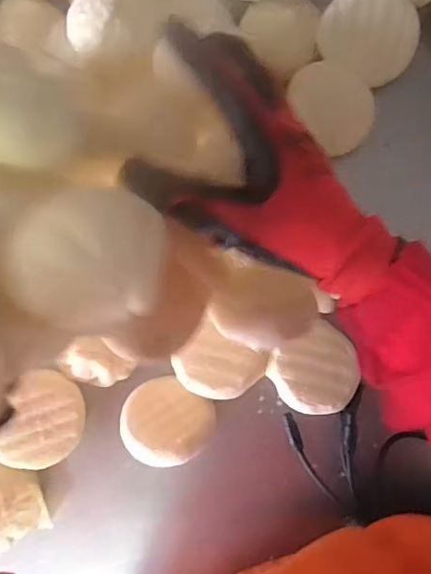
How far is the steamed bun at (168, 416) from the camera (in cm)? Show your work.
Endpoints: (119, 421), (216, 421)
True span ≈ 8.2 cm
Span in the image = 216 - 119 = 97 px
Focal length ≈ 550 px
Depth = focal length × true span / span in the image = 550 × 8.2 / 97 = 46.5 cm
